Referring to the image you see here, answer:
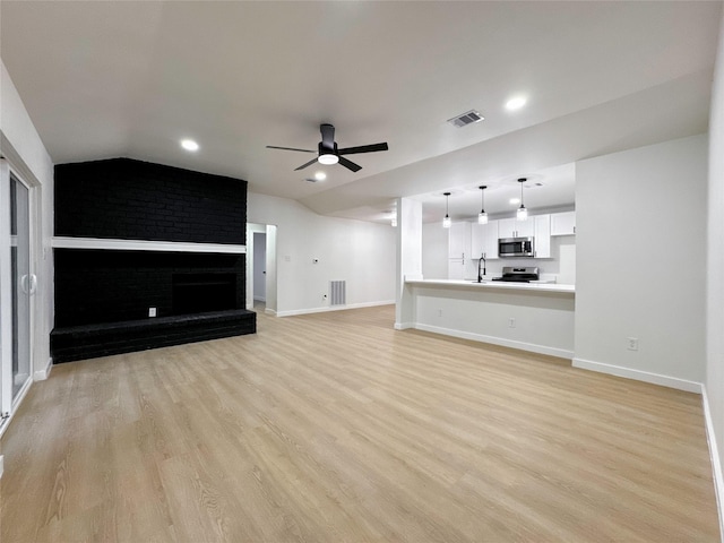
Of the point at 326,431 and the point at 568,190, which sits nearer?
the point at 326,431

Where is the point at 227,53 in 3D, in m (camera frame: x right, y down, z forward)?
(-0.91, -1.48, 2.08)

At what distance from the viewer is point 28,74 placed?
2.10 meters

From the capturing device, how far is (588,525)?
1438 mm

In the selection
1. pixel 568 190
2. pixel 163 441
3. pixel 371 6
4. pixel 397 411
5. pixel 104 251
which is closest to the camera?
pixel 371 6

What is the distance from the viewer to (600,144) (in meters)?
3.26

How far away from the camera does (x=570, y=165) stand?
4.03 metres

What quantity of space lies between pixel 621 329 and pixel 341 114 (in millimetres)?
3783

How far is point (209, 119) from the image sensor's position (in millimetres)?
3078

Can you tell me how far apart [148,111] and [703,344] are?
5753 millimetres

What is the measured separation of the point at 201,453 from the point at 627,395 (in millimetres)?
3671

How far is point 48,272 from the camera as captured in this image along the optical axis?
3.75m

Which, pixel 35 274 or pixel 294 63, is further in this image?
pixel 35 274

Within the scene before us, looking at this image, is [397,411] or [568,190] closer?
[397,411]

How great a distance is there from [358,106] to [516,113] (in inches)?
57.0

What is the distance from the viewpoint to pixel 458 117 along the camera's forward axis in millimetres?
2898

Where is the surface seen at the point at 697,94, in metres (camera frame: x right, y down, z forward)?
(2.61, -1.38, 2.37)

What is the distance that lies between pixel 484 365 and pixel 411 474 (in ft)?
7.42

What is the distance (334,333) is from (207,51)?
14.2 feet

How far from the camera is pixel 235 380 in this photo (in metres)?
3.22

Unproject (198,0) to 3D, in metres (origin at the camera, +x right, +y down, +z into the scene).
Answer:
(-0.88, -1.46, 1.64)

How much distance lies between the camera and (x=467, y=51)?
2.02m

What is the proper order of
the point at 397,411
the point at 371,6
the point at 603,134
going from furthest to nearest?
1. the point at 603,134
2. the point at 397,411
3. the point at 371,6
